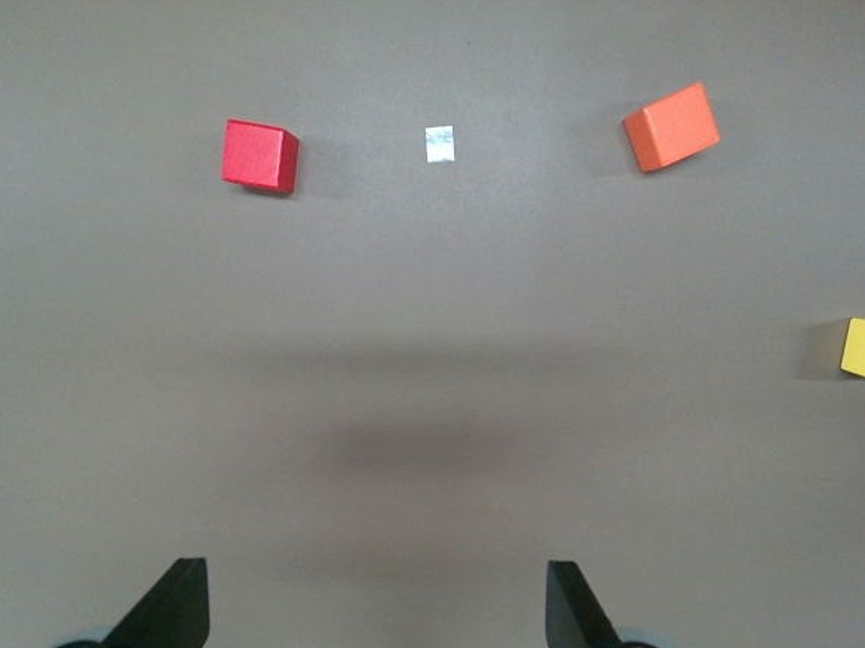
| the red block at (x=260, y=153) left-right relation to gripper | Left. |
| the red block at (x=260, y=153) vertical offset from gripper line, tool frame | 20 centimeters up. |
| the red block at (x=260, y=153) approach depth from fingertips | 33 centimeters. |
